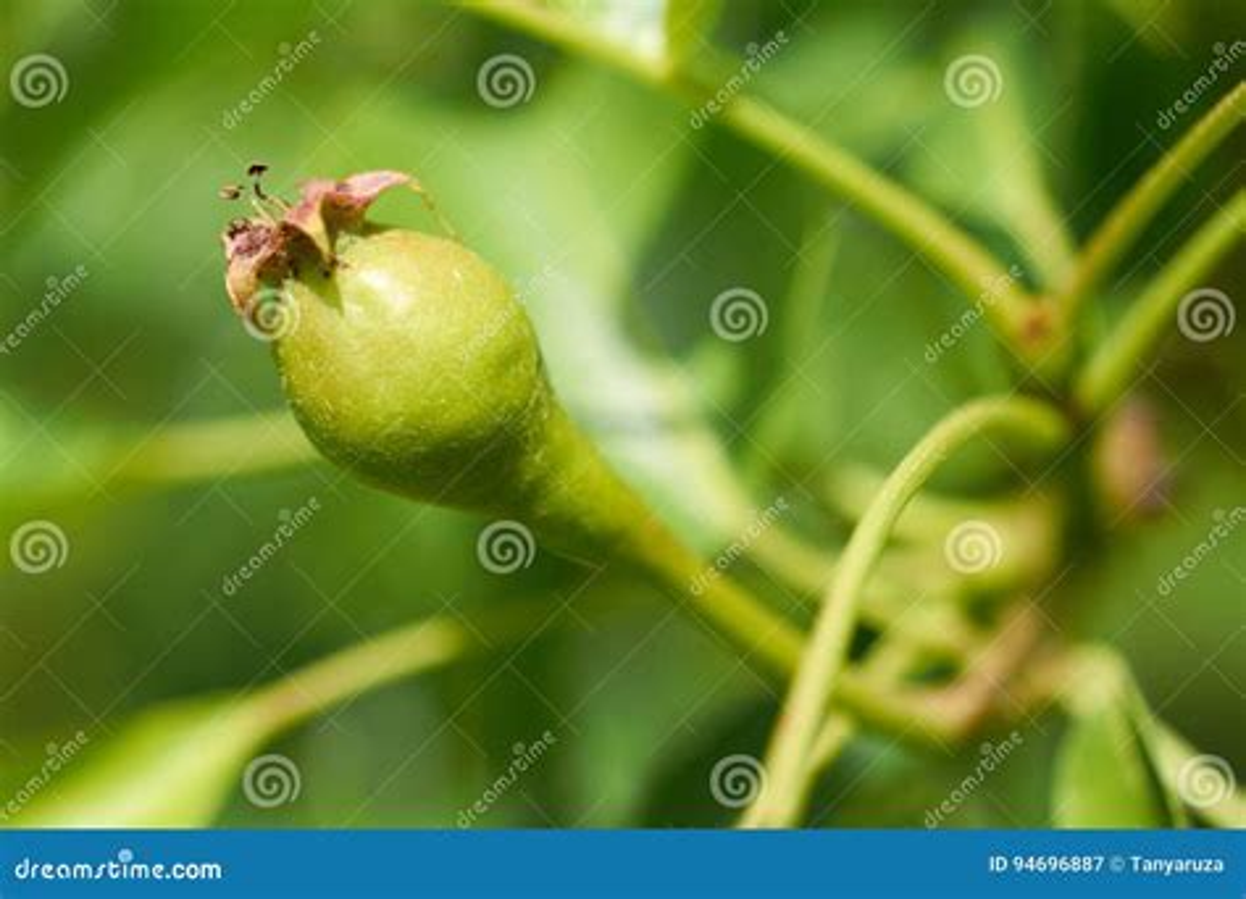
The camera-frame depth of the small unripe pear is 19 centimetres.
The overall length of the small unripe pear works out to 5 centimetres.
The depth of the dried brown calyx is 20 centimetres.
